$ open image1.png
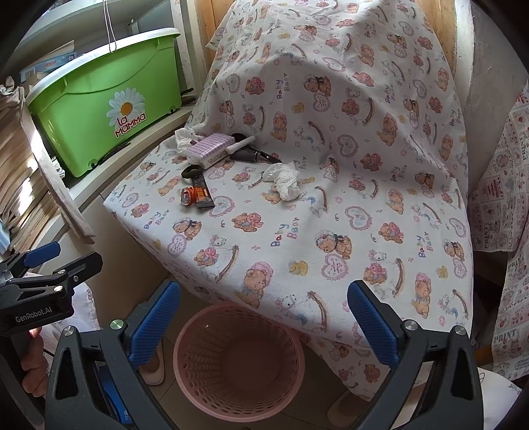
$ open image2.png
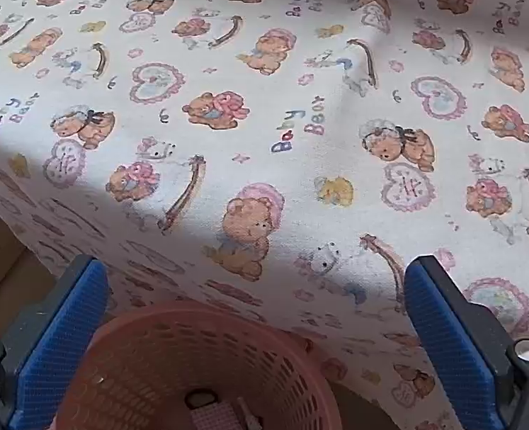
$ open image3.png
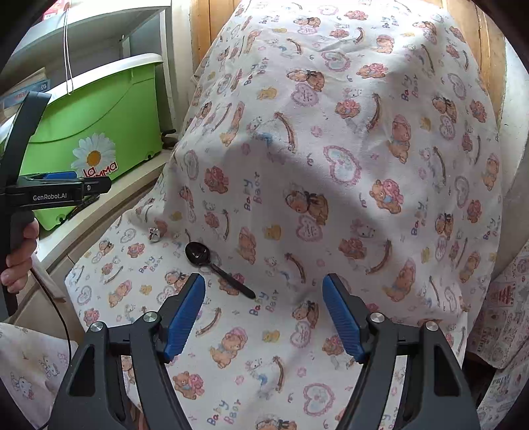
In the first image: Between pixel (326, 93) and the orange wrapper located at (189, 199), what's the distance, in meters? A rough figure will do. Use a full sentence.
As the crow flies, pixel (326, 93) to the orange wrapper located at (189, 199) is 0.23 metres.

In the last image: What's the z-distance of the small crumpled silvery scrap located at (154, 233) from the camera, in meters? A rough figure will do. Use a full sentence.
From where the picture was taken, the small crumpled silvery scrap located at (154, 233) is about 0.28 metres away.

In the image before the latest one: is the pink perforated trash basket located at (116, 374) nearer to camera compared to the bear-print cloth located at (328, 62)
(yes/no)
no

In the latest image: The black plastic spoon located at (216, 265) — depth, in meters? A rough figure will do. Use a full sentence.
Measured from the camera, the black plastic spoon located at (216, 265) is 0.26 metres away.

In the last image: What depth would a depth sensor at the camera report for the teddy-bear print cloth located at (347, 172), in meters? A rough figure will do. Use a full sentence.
The camera depth at the teddy-bear print cloth located at (347, 172) is 0.14 metres.

